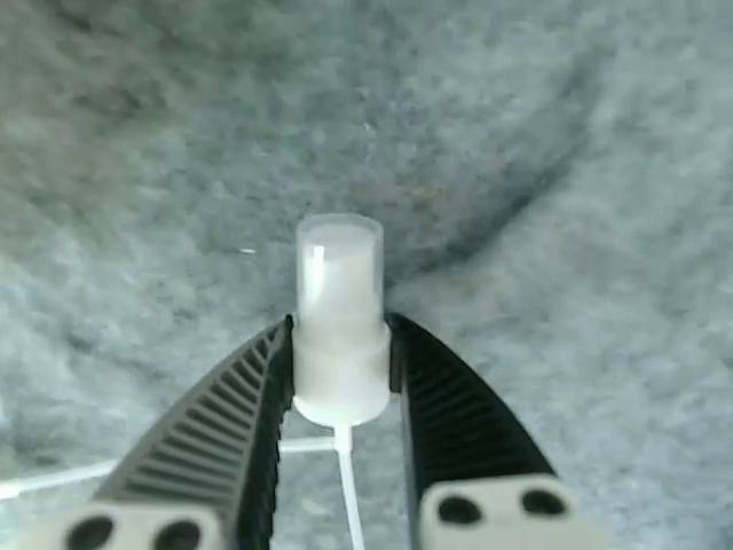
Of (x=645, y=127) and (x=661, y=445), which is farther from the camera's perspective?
(x=661, y=445)

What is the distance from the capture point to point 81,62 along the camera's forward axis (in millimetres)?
101

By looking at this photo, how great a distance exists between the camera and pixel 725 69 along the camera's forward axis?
0.336 ft

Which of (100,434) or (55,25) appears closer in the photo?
(55,25)

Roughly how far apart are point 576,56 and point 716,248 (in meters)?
0.059

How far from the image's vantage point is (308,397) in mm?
121

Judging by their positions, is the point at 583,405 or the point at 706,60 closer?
the point at 706,60

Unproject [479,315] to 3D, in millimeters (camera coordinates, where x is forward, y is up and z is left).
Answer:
(131, -9, -29)

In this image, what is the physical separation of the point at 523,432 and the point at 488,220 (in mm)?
49

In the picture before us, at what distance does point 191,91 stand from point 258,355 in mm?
56

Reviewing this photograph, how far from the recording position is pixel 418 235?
12.0cm

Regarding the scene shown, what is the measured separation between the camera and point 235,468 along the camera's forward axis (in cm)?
8.5

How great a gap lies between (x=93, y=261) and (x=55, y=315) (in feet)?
0.066

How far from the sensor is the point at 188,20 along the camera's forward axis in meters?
0.098

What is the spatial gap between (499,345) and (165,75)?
0.100m

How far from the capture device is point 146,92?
10.4cm

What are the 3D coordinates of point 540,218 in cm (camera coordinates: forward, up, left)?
(11.8, 1.4, -4.0)

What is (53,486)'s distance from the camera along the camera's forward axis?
16.2 centimetres

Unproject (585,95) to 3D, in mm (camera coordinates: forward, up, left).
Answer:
(105, 37, -45)

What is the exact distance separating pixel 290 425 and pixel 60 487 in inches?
3.12

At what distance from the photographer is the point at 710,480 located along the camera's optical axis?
0.535 ft
